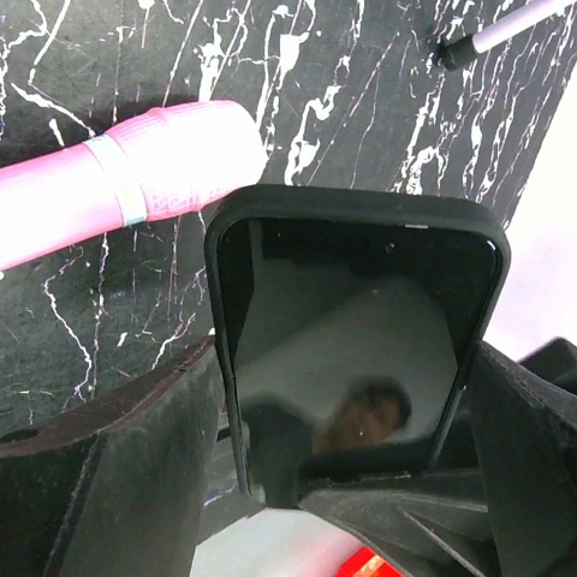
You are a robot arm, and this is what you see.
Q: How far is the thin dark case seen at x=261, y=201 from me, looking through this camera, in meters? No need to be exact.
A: 0.11
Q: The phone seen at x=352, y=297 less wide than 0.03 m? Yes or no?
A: no
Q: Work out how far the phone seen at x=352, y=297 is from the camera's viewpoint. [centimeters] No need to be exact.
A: 12
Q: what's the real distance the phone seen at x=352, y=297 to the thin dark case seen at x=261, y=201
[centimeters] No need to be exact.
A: 3
